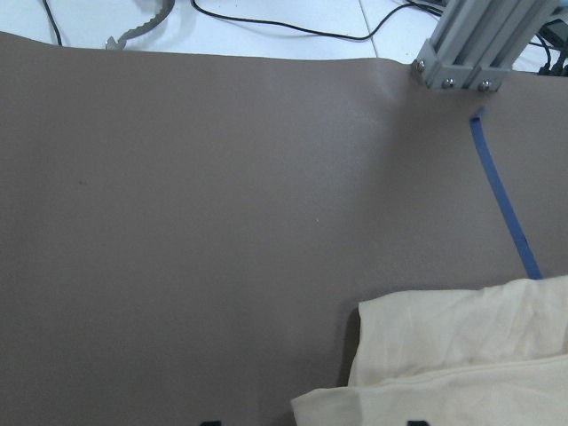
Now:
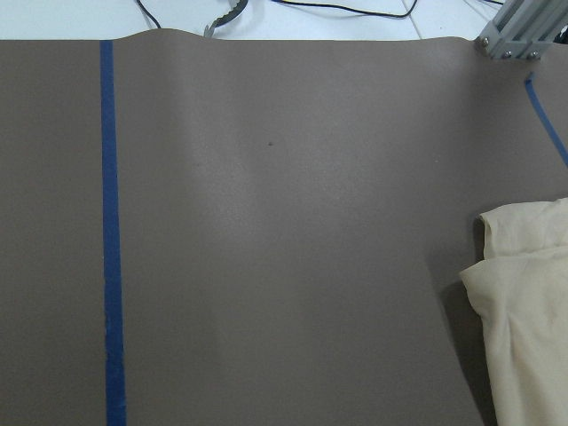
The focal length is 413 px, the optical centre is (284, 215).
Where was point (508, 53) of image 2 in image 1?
[450, 82]
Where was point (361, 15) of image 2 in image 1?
[311, 35]
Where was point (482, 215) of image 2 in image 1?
[360, 305]
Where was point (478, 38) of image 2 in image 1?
[415, 61]
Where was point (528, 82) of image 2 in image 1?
[475, 120]
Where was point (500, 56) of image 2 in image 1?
[439, 85]
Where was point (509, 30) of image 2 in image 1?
[446, 51]
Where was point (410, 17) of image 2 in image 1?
[371, 40]
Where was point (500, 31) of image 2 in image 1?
[436, 52]
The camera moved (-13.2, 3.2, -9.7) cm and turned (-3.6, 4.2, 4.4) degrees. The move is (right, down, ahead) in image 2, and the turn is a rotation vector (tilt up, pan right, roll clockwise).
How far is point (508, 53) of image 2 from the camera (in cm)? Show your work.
Same point in image 1: (450, 82)
Lens distortion: small
Without the rotation = (450, 82) rotated by (3.6, -4.2, -4.4) degrees = (408, 45)
Parallax in x = 408 - 508 = -100 px
Pixels from centre = 408 - 284 = 124 px
Depth = (focal length * move right - pixels from centre * move ahead) / parallax = (413 * (-13.2) - 124 * (-9.7)) / (-100) = (-5451.6 - (-1202.8)) / (-100) = -4248.8 / (-100) = 42.5 cm
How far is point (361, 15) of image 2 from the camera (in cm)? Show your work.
Same point in image 1: (311, 35)
Lens distortion: small
Without the rotation = (311, 35) rotated by (3.6, -4.2, -4.4) degrees = (266, 3)
Parallax in x = 266 - 361 = -95 px
Pixels from centre = 266 - 284 = -18 px
Depth = (focal length * move right - pixels from centre * move ahead) / parallax = (413 * (-13.2) - (-18) * (-9.7)) / (-95) = (-5451.6 - 174.6) / (-95) = -5626.2 / (-95) = 59.2 cm
